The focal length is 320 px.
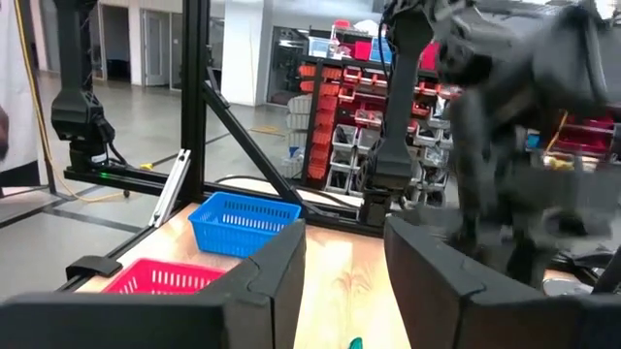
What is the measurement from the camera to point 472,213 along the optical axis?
9.60 inches

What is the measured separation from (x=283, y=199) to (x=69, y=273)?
13.24 inches

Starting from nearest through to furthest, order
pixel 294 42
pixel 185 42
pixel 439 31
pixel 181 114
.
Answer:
pixel 439 31 → pixel 185 42 → pixel 181 114 → pixel 294 42

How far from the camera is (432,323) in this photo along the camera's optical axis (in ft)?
0.235

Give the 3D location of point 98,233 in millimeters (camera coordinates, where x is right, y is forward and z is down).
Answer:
(-1303, 1889, 351)

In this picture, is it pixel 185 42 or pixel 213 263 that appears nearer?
pixel 213 263

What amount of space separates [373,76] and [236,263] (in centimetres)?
187.0

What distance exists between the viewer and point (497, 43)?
0.897 ft

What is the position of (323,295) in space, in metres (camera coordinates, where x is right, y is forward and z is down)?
(0.015, 0.419, 0.161)

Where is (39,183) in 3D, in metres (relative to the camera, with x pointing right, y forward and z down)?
(-2.000, 2.267, 0.059)

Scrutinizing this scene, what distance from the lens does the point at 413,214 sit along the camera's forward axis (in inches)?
9.28

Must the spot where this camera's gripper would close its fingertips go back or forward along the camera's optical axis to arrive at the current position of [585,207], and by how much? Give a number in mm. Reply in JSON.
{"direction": "forward", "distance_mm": 95}

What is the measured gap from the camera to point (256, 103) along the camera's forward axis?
5157mm

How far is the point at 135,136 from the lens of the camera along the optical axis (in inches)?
138.73

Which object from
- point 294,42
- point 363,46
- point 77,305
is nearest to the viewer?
point 77,305

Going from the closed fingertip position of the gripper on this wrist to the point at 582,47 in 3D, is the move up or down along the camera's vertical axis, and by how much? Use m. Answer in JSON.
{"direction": "up", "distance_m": 0.101}

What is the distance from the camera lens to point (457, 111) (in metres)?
0.269

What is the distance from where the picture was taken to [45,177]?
7.620 ft

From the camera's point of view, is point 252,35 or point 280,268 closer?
point 280,268

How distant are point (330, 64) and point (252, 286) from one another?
97.20 inches

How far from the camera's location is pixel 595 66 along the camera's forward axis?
196 mm

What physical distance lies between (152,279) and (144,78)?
18.772 feet

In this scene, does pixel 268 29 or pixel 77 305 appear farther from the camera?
pixel 268 29

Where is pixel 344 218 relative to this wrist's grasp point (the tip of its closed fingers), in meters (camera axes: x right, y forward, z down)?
(0.053, 0.498, 0.065)

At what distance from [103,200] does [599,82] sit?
2742mm

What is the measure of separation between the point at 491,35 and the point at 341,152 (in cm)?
199.3

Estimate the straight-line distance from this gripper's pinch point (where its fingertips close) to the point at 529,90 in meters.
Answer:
0.195
